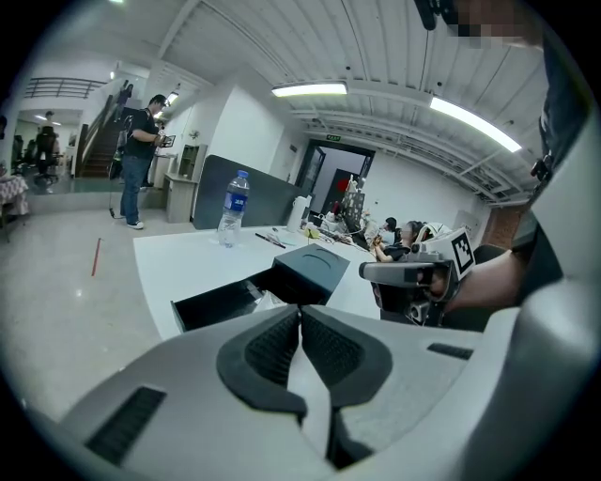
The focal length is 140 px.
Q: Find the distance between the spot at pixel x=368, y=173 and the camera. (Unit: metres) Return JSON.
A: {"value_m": 3.131}
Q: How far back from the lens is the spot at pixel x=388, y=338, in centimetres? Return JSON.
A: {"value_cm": 5.0}
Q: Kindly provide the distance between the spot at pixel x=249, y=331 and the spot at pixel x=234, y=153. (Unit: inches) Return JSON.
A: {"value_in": 113.0}
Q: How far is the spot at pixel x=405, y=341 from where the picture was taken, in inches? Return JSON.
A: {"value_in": 1.8}
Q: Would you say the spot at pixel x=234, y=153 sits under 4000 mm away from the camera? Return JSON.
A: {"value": true}
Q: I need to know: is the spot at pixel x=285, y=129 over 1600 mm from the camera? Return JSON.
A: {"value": true}
